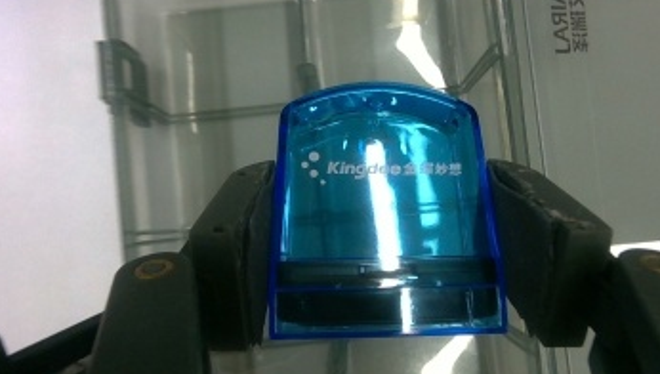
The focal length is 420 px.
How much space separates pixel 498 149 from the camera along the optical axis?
6.63 inches

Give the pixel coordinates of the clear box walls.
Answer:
(128, 77)

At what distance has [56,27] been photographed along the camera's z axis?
18.6 cm

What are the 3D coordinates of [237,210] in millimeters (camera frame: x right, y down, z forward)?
(-17, 4, 77)

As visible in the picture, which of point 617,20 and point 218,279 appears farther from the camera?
point 617,20

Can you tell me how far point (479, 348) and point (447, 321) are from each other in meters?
0.102

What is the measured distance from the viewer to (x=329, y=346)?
168 mm

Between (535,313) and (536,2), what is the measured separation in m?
0.156

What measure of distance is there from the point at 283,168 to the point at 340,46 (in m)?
0.107

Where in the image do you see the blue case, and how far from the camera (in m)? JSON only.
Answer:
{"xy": [384, 212], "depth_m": 0.087}

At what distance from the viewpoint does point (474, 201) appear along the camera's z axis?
89 mm

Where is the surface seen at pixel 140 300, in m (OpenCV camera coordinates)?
(-0.029, 0.017, 0.063)

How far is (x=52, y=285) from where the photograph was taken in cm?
17.5

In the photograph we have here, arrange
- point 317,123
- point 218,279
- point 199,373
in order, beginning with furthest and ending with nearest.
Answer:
point 317,123 > point 218,279 > point 199,373

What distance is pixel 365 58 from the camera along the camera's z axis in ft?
0.588

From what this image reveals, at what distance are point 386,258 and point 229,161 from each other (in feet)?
0.361

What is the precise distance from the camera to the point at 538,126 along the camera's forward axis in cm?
17.3

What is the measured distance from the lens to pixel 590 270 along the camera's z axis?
7.0 cm

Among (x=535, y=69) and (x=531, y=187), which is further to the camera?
(x=535, y=69)
